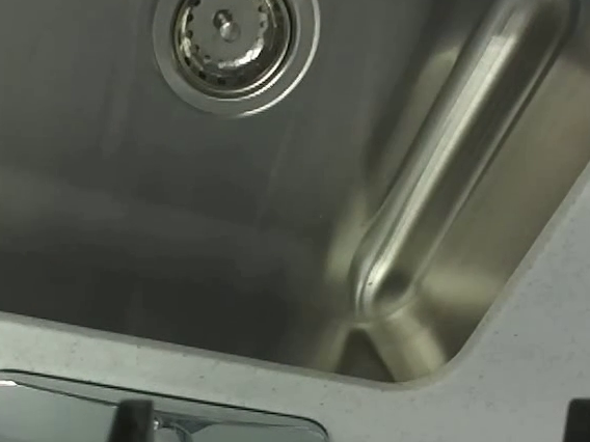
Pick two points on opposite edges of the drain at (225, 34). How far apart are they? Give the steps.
Actual span ≈ 11.5 cm
Edge pixels: (153, 34), (317, 34)
Span in pixels = 317 − 153 = 164 px
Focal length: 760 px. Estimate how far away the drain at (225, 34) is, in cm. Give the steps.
Distance from the camera = focal length × actual span ÷ span in pixels = 760 × 11.5 ÷ 164 = 53.3 cm
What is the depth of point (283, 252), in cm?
63.0
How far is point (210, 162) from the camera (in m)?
0.580
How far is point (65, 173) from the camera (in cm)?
56.7
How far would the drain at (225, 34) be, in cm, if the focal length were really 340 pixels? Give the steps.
Distance from the camera = focal length × actual span ÷ span in pixels = 340 × 11.5 ÷ 164 = 23.8 cm
